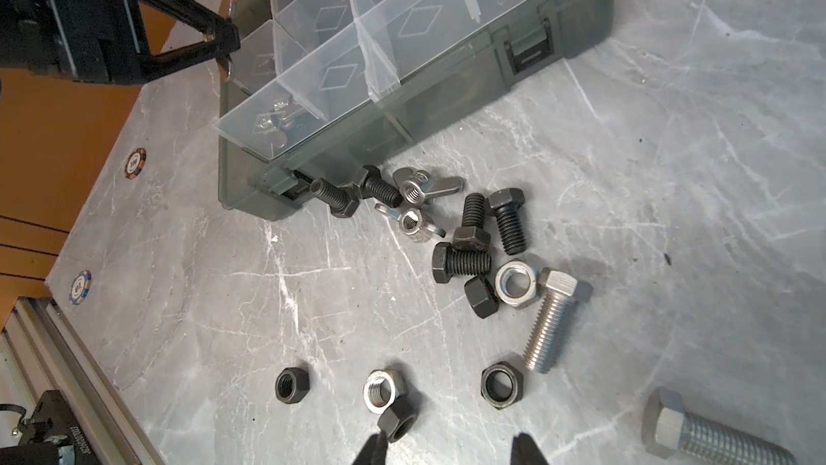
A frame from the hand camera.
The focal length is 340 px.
Query: Which direction, left or right from the camera's perspective, does the black nut at (399, 421) travel if someone pushes it directly away from the silver screw at (549, 324)?
A. left
B. right
Result: A
Query: Turning the picture a quarter turn counterclockwise, is the silver screw at (549, 324) then above or below the black nut at (399, 421)?
A. below
B. above
Result: B
